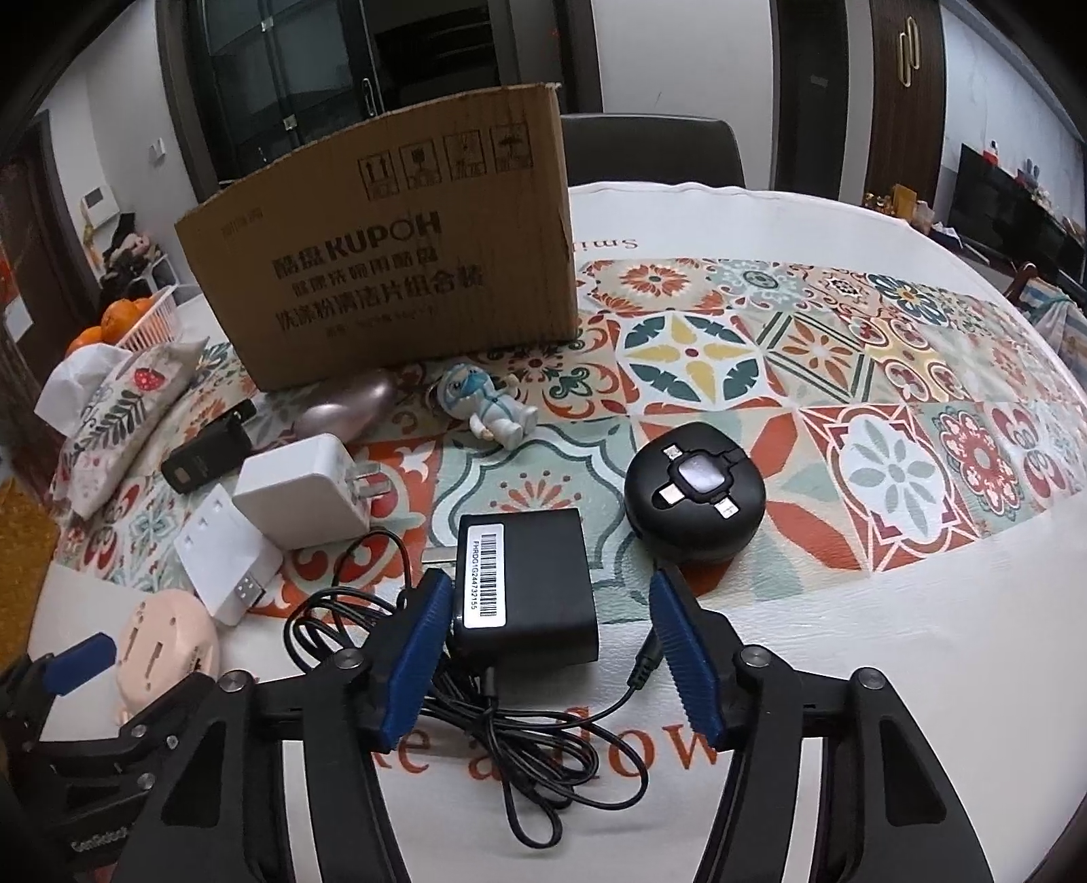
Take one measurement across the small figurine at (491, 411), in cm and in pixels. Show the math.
Physical size ≈ 4.9 cm
Endpoints: (442, 375), (525, 436)
Size in pixels = √((525 - 442)² + (436 - 375)²) = 103 px
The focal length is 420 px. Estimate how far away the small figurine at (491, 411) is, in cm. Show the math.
Depth = focal length · physical size / size in pixels = 420 · 4.9 / 103 = 20.0 cm
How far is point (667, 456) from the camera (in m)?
0.150
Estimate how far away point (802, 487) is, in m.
0.162
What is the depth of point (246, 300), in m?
0.187
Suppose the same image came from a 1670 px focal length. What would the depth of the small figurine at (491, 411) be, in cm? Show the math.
Depth = focal length · physical size / size in pixels = 1670 · 4.9 / 103 = 79.4 cm
